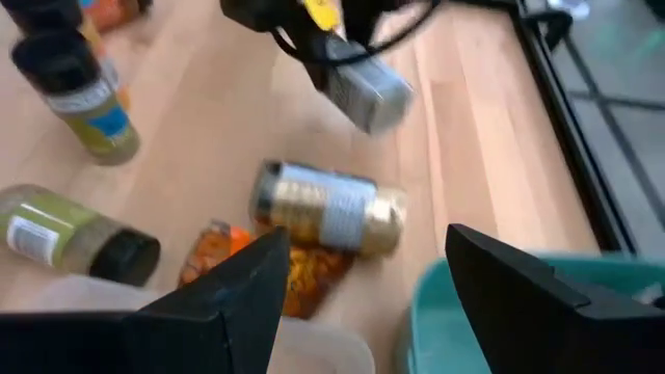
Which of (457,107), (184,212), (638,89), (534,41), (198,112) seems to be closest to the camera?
(184,212)

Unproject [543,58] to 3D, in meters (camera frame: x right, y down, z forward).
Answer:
(0.293, -0.177, 0.459)

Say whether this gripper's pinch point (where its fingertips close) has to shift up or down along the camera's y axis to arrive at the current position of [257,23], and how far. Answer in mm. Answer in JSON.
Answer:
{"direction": "up", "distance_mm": 123}

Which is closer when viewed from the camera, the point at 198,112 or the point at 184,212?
the point at 184,212

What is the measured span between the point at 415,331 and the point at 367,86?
181mm

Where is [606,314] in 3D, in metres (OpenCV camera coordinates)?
(0.046, 0.021, 0.056)

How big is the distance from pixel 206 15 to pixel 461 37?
350 millimetres

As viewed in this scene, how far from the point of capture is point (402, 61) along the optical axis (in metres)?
0.429

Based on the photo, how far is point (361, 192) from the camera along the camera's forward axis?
245mm

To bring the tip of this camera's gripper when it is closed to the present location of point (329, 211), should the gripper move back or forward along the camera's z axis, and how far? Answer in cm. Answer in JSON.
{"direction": "forward", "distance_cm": 13.1}

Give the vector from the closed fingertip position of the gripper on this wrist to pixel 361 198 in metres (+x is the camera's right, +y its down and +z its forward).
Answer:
(0.011, -0.010, 0.134)

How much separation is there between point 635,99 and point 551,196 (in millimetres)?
2144

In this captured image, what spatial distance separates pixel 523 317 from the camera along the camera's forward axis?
0.225 feet

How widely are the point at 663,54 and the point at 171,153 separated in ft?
9.945

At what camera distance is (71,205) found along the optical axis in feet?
0.770

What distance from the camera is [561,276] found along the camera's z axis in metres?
0.071

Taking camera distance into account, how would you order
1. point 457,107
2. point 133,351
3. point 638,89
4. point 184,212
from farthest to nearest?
point 638,89 > point 457,107 > point 184,212 > point 133,351

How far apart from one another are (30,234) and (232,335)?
231mm

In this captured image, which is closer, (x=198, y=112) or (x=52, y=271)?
(x=52, y=271)

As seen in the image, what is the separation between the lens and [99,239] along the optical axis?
22.1 cm

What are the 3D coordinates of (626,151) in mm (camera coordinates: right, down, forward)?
(1399, -171, 1579)

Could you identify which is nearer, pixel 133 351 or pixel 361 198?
pixel 133 351

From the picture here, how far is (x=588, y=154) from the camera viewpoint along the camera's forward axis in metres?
0.368

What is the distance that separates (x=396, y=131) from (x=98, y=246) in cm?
28.4

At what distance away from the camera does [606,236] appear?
12.39 inches

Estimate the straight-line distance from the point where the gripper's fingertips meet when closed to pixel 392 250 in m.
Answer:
0.149

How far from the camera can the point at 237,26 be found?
1.396ft
